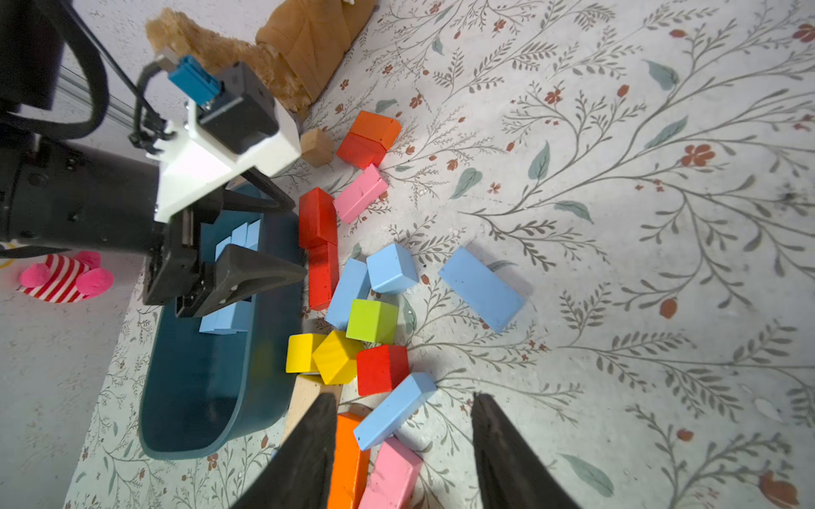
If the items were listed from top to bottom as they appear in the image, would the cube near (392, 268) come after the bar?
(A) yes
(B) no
B
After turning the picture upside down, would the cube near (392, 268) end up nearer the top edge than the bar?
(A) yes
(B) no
B
